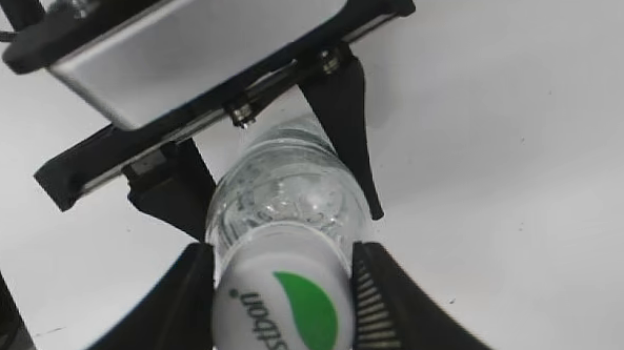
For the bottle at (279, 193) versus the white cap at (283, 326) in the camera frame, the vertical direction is up.
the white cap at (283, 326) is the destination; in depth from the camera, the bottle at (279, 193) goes closer
